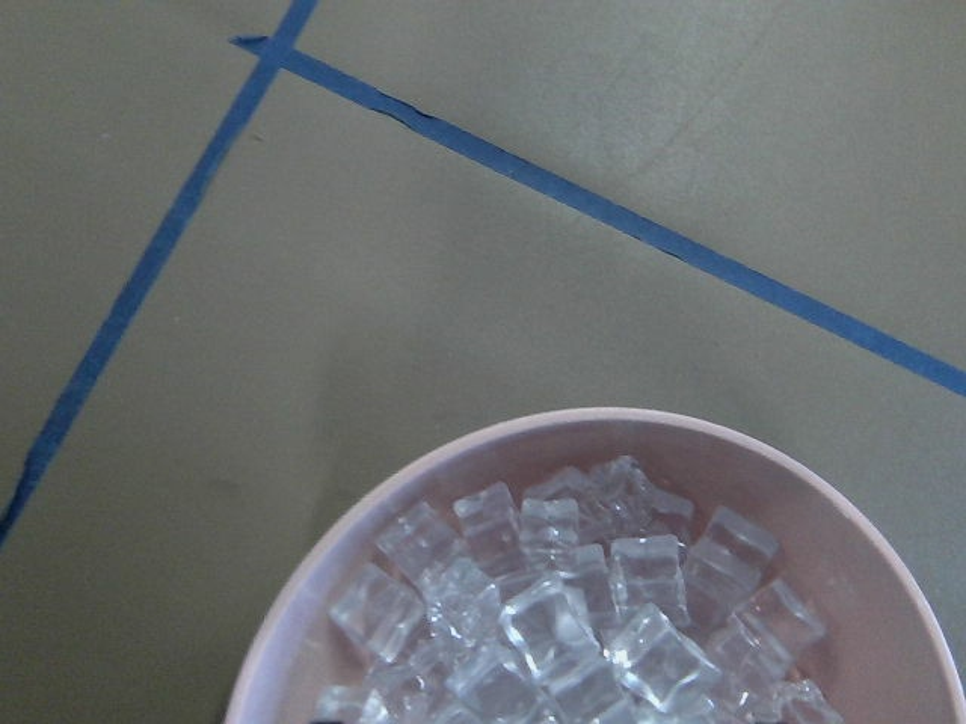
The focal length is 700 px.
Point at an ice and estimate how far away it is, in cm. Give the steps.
Location: (378, 611)
Edge pixels: (346, 589), (409, 634)
Apparent span = sqrt((409 - 346)^2 + (634 - 589)^2) = 77 px
Actual span ≈ 2.6 cm
Depth = focal length * actual span / apparent span = 700 * 2.6 / 77 = 23.6 cm
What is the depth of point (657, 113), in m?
0.309
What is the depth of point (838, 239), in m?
0.308
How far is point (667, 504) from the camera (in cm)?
24.1
